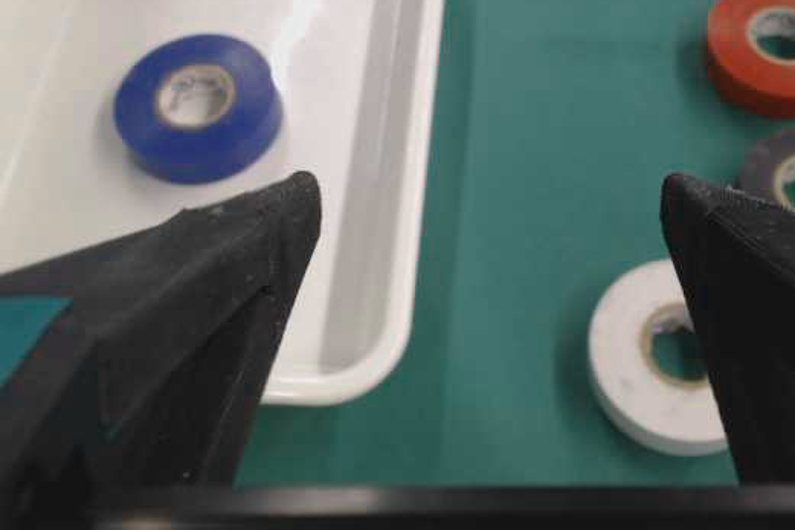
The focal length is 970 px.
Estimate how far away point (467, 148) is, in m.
0.466
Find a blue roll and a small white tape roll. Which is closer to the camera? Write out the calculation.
Blue roll: at (199, 103), depth ~ 47.1 cm
Small white tape roll: at (669, 414), depth ~ 37.3 cm
Comparison: 37.3 < 47.1
Closer to the camera: small white tape roll
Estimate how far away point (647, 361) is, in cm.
38.6
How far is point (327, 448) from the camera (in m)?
0.389
